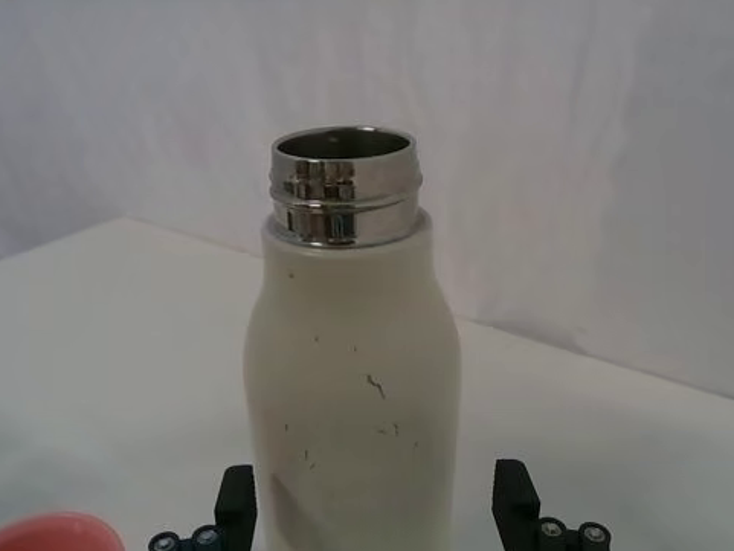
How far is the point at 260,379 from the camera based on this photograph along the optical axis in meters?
0.180

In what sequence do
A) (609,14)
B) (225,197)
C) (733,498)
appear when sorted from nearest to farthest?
(733,498) < (609,14) < (225,197)

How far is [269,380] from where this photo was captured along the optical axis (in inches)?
6.95

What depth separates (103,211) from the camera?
0.790m

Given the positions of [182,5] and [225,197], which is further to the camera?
[225,197]

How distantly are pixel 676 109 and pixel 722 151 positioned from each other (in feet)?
0.125

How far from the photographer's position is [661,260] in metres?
0.421

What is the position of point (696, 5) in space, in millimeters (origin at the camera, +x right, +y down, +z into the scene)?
(191, -157, 355)

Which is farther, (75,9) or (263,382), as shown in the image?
(75,9)

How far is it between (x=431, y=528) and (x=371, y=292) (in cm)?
9.2

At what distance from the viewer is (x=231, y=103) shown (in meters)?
0.593

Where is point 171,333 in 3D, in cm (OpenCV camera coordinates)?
(-17.9, 5.3, 54.4)

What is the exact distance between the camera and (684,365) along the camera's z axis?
44.1 centimetres

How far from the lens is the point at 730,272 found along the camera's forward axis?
0.398 metres

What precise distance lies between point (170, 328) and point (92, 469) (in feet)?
0.603

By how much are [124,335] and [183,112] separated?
24.8cm

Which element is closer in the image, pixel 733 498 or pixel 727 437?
pixel 733 498

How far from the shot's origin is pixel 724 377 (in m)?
0.427

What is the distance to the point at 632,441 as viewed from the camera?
39.7 centimetres

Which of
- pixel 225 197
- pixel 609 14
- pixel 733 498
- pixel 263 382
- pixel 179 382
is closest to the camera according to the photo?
pixel 263 382

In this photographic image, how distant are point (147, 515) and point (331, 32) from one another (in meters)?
0.389

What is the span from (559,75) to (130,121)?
48.9 centimetres

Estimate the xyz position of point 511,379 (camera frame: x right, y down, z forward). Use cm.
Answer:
(11.2, 8.1, 46.7)
